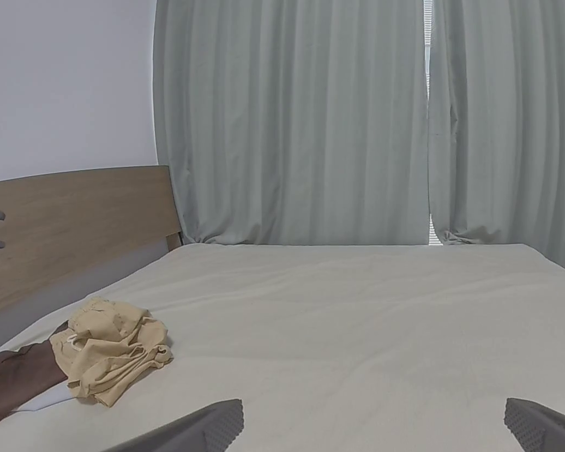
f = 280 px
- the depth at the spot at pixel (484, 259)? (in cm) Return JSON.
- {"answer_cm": 98.5}
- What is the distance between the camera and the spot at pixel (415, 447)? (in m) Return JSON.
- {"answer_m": 0.288}
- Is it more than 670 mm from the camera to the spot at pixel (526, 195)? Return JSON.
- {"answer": true}
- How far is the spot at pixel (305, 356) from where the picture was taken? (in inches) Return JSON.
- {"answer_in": 22.2}
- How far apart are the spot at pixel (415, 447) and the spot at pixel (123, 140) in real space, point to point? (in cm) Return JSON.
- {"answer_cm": 175.3}
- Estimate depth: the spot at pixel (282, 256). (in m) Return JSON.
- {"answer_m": 1.328}
